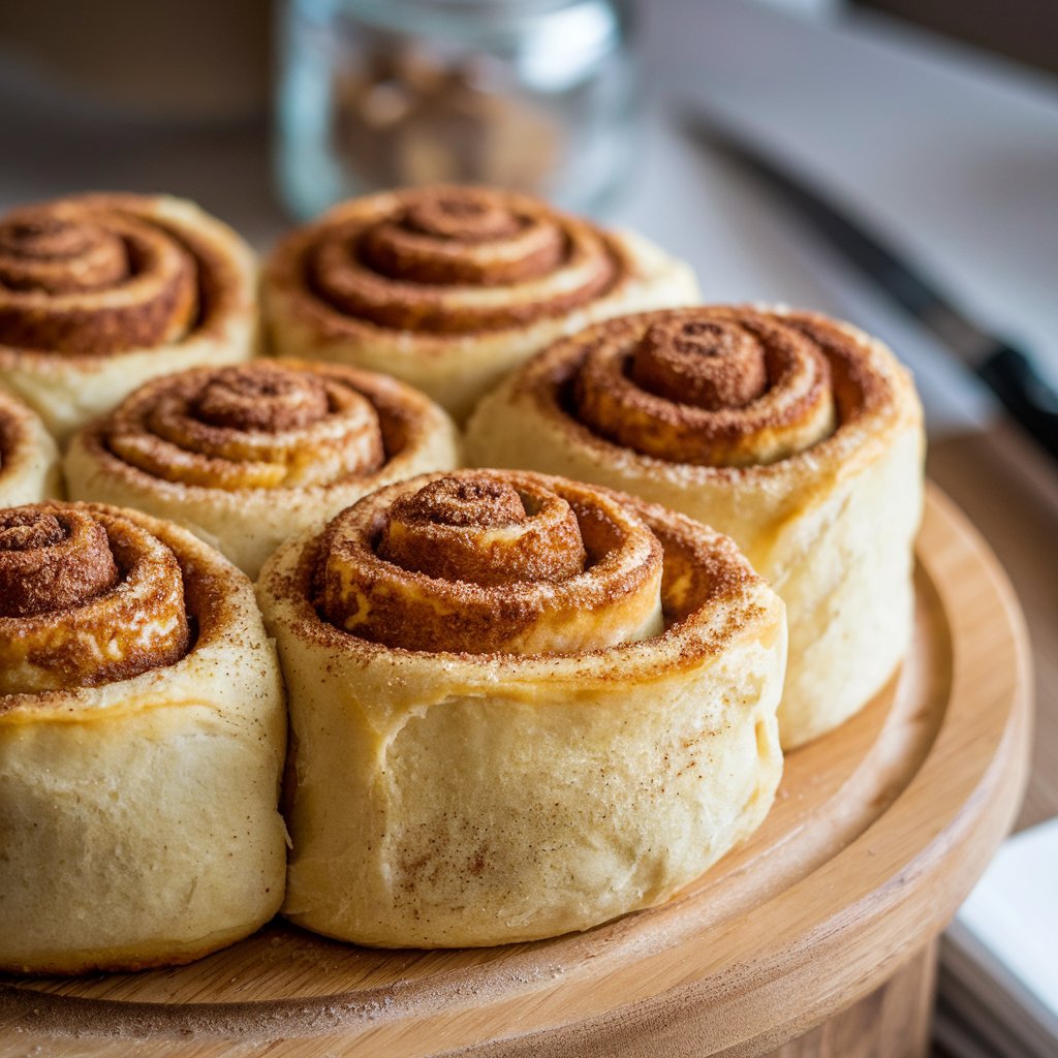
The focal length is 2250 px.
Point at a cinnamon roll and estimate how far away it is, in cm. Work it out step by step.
Position in the image: (517, 708)
Endpoints: (288, 776), (783, 631)
Size in pixels = √((783 − 288)² + (776 − 631)²) = 516 px
Real size ≈ 8.3 cm
Depth = focal length × real size ÷ size in pixels = 2250 × 8.3 ÷ 516 = 36.2 cm
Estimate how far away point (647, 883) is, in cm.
36.6
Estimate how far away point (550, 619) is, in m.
0.360
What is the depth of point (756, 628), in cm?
36.6
